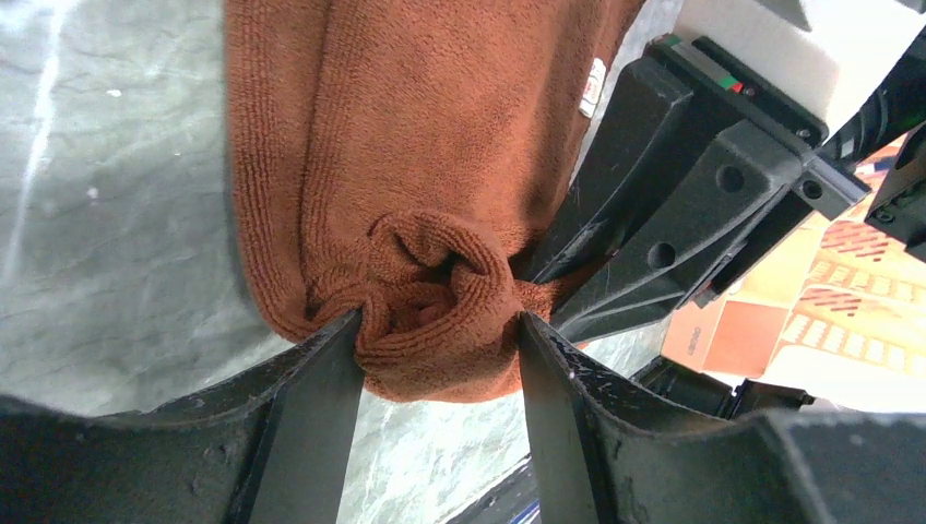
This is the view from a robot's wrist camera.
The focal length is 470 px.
Q1. How far do I need to slide sideways to line up with the brown towel at <459, 142> (centimeters)? Reply in plain English.
A1. I need to move sideways to line up with the brown towel at <459, 142>, and the move is 0.5 centimeters right.

Q2. Moving forward 12 centimeters along where it's aimed, does the hand stay short of the brown towel at <459, 142>? Return a boolean.
A2. False

